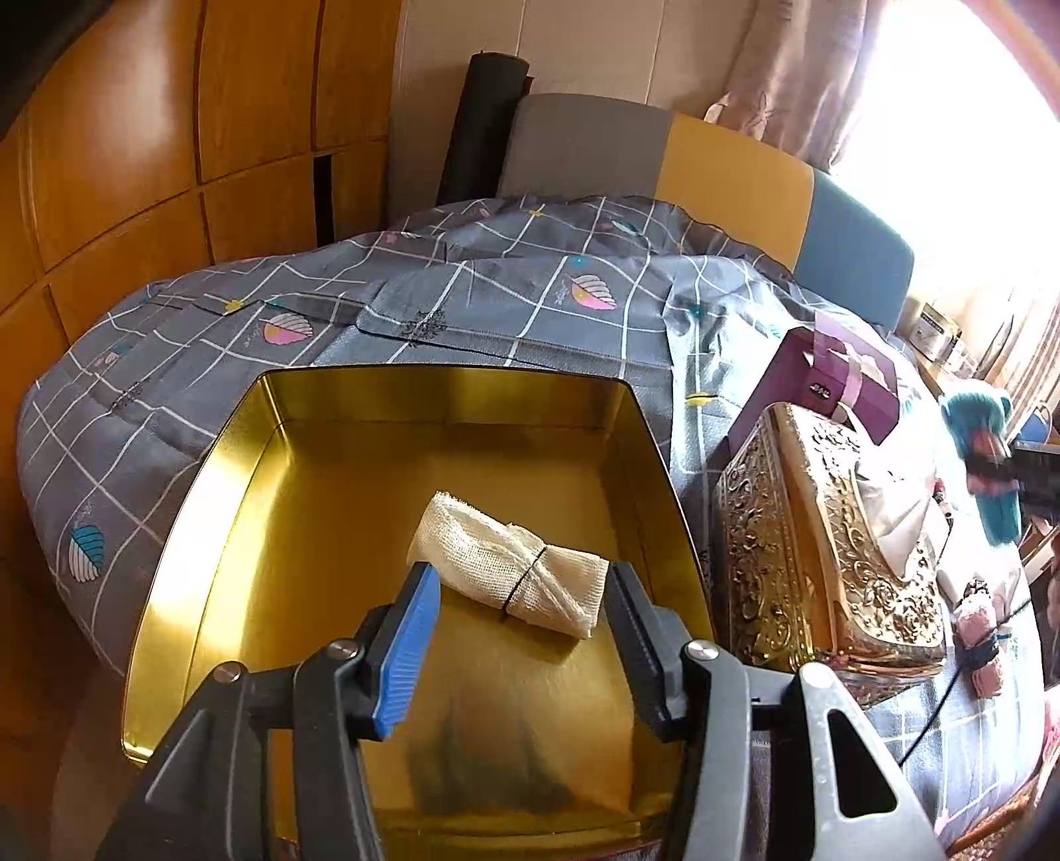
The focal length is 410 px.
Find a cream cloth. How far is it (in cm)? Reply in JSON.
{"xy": [480, 557], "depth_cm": 20.2}
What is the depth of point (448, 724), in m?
0.170
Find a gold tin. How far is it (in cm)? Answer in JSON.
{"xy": [521, 748], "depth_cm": 16.6}
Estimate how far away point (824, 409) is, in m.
0.229
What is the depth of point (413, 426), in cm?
30.4
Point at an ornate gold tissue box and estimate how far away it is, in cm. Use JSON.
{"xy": [807, 587], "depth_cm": 13.7}
